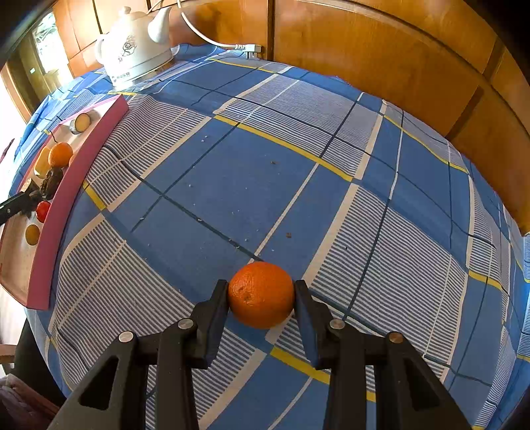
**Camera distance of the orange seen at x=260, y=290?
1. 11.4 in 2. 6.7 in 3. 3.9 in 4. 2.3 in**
3

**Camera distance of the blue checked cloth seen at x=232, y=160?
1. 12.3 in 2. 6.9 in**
2

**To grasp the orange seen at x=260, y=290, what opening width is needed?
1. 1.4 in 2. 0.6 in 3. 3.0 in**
1

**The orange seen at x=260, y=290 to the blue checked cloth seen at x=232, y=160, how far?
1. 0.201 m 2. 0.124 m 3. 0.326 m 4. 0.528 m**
2

